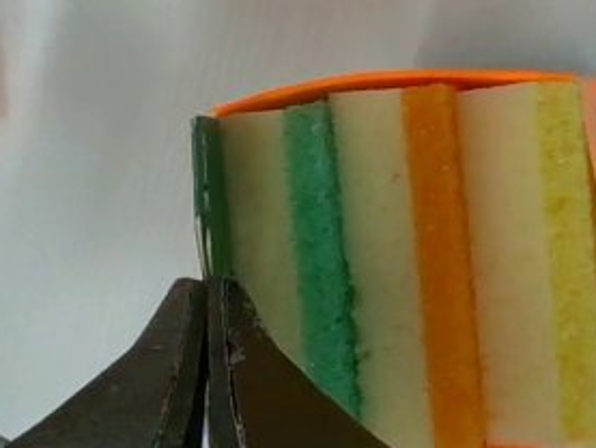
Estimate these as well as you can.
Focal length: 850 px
Query: the camera and pixel (270, 395) less than 60 mm apart?
Result: no
Query: Quick one: pixel (155, 240) nearer the lens than pixel (282, 421)?
Result: no
Query: How far would I have to move to get from pixel (306, 18) to pixel (52, 24) in a straight line?
Result: 104 mm
Query: How far into the scene is pixel (358, 50), counting from the camera?
Result: 288 mm
Query: If you stretched a string from pixel (358, 50) straight to pixel (282, 421), how long would it be?
Result: 219 mm
